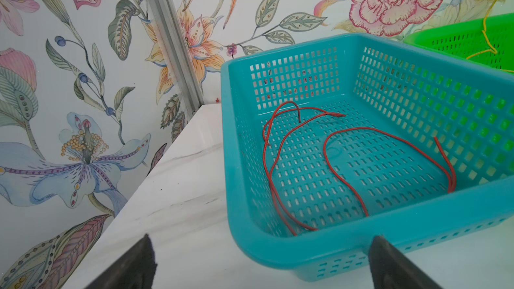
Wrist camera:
The gripper is lined up with the perforated blue basket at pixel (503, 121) once it moves 0.213 m right and 0.004 m up.
The estimated depth of the perforated blue basket from the camera is 0.193 m.
